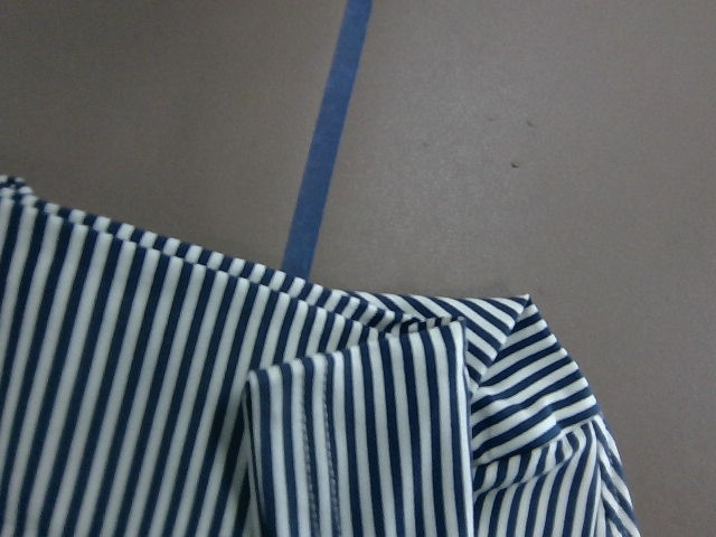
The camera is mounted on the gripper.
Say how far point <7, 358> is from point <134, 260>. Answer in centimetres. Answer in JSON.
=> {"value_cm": 4.3}
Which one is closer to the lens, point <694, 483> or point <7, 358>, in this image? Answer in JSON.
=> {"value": "point <7, 358>"}
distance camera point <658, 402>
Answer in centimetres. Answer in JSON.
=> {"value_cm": 19.1}
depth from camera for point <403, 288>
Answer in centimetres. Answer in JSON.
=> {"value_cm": 18.0}
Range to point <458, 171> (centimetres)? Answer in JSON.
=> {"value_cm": 19.7}
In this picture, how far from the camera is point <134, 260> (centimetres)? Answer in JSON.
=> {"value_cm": 14.9}
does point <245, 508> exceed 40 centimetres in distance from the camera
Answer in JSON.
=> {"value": false}
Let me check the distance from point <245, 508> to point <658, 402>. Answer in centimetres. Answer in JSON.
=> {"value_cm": 15.1}
